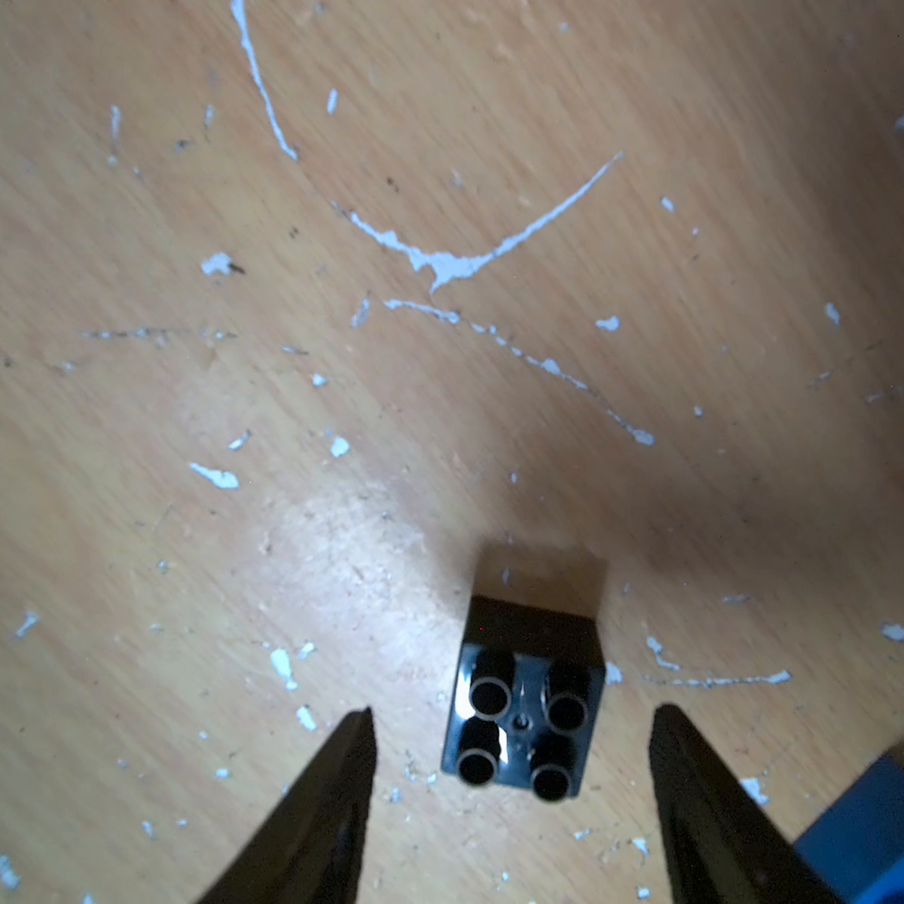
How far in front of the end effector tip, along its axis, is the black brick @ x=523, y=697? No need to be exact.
1 centimeter
